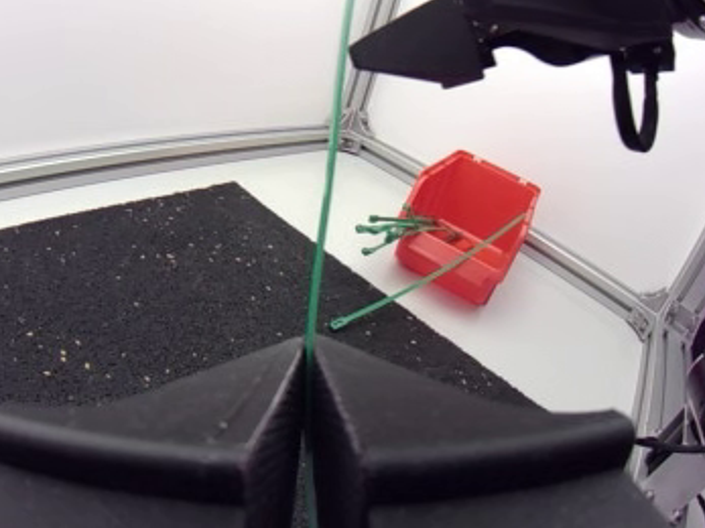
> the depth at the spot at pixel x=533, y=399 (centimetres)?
around 44.5 centimetres
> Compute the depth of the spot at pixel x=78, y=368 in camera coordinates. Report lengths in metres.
around 0.291 metres
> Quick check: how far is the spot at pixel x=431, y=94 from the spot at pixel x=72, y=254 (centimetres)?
around 68.1 centimetres
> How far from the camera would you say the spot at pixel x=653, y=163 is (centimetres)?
around 61.4 centimetres
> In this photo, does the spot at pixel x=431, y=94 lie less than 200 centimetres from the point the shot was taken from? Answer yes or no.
yes
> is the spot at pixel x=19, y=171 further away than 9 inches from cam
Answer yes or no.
yes
